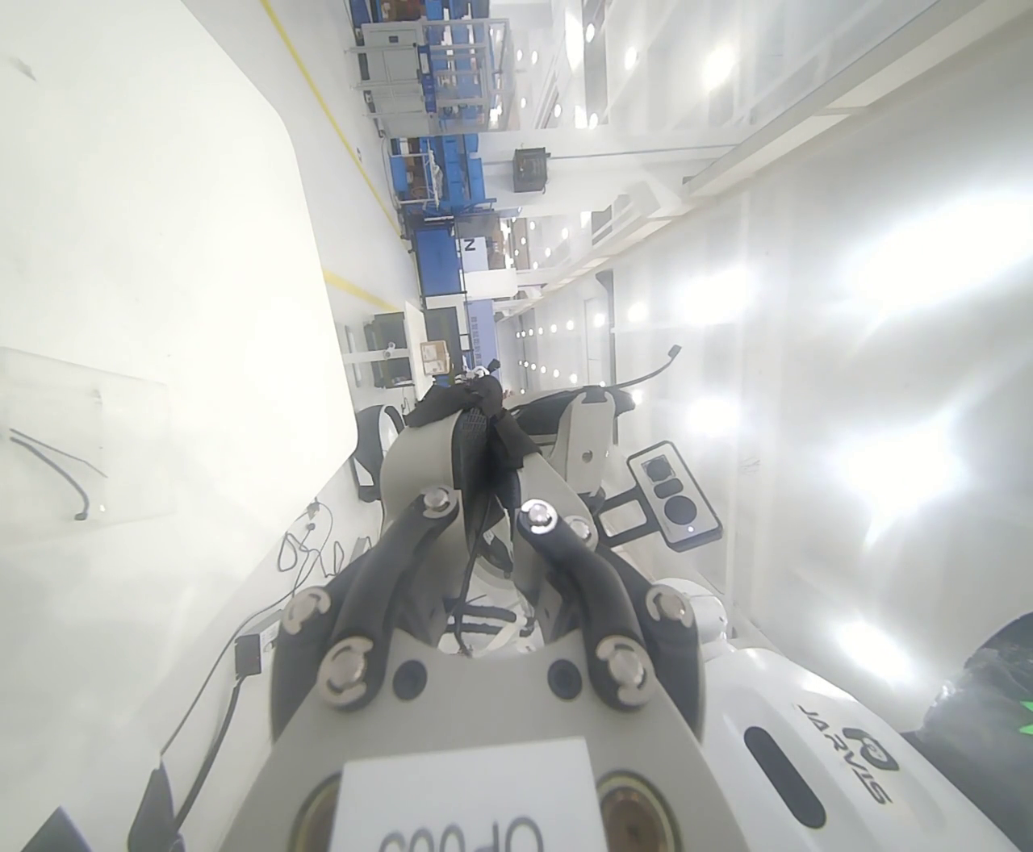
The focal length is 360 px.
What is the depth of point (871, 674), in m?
3.442
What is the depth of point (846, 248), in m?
3.469
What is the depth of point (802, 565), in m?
3.946
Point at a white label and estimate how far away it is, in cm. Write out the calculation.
Location: (529, 797)
Edge pixels: (340, 795), (595, 795)
Apparent size = 595 - 340 = 255 px
Physical size: about 3.5 cm
Distance = focal length * physical size / apparent size = 360 * 3.5 / 255 = 4.9 cm
